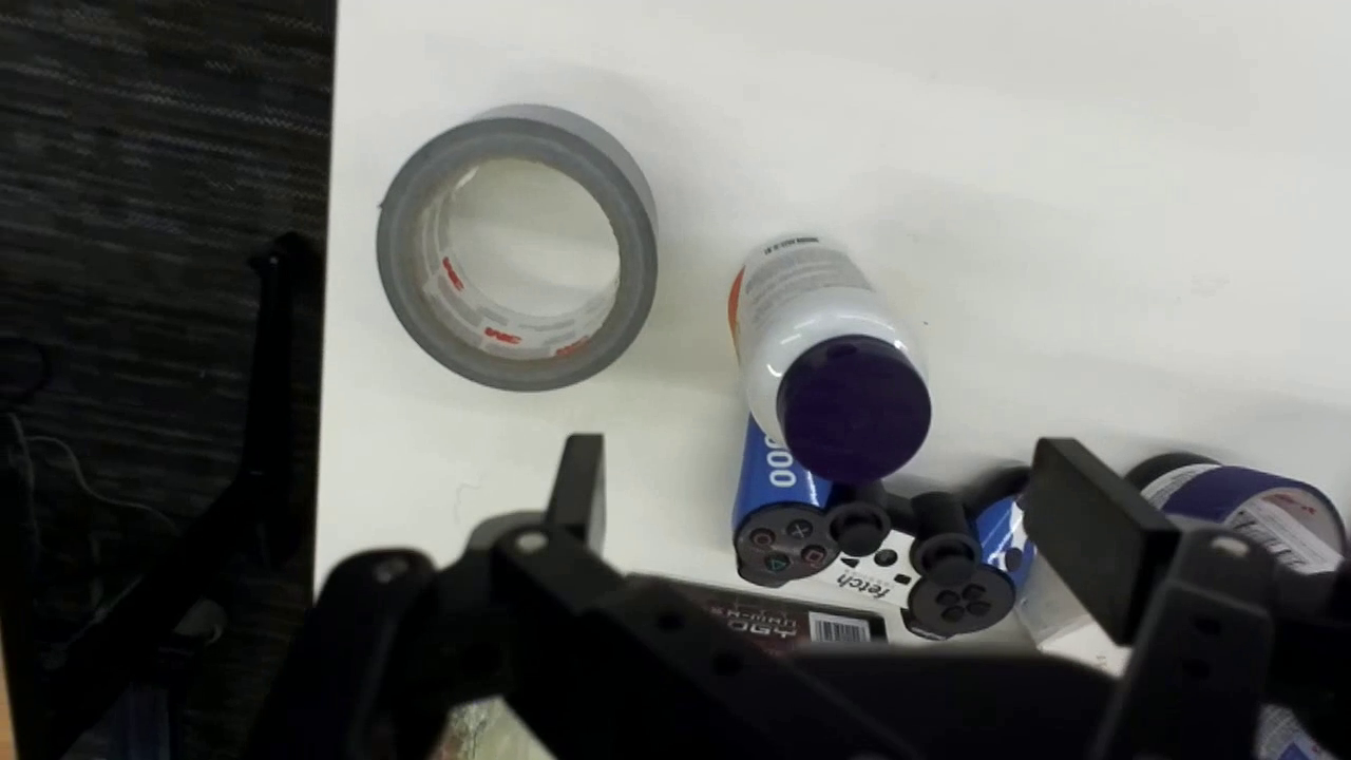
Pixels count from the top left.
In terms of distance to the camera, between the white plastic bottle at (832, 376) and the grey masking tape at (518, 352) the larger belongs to the grey masking tape.
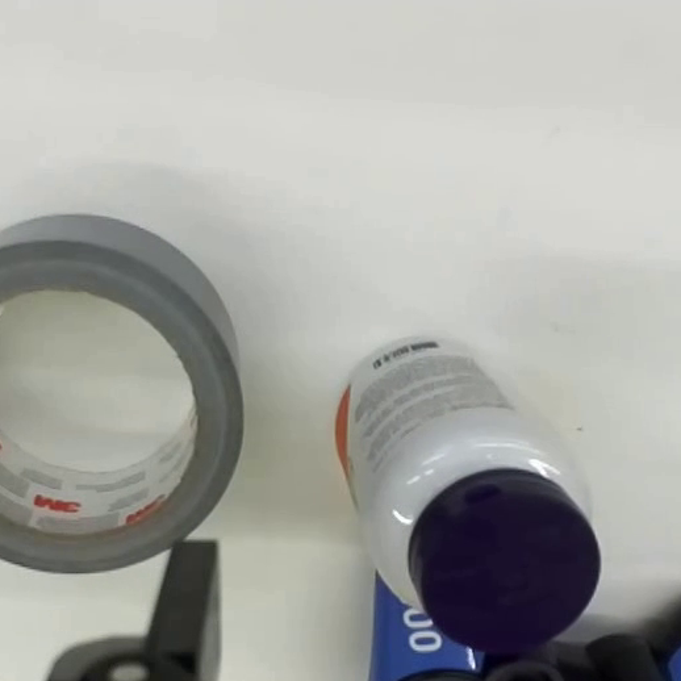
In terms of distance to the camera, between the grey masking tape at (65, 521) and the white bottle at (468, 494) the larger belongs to the grey masking tape.
